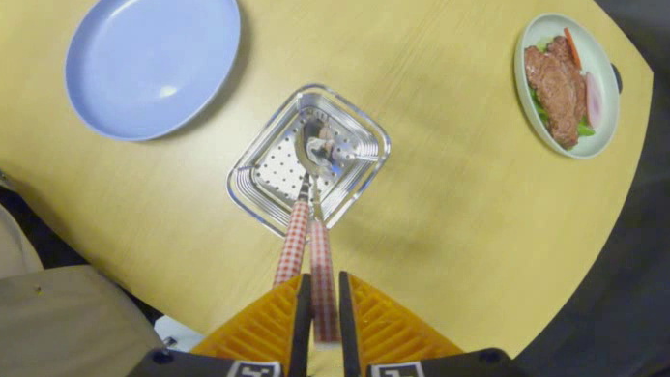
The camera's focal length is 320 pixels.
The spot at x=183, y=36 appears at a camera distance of 26.6 centimetres.
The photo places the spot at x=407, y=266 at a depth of 33.8 centimetres.
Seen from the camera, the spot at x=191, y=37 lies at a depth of 26.8 centimetres.
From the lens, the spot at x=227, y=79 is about 28.7 centimetres away.
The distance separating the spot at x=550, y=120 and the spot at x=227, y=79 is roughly 36.2 centimetres.
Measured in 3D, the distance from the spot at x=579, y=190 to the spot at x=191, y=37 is 52.7 centimetres.
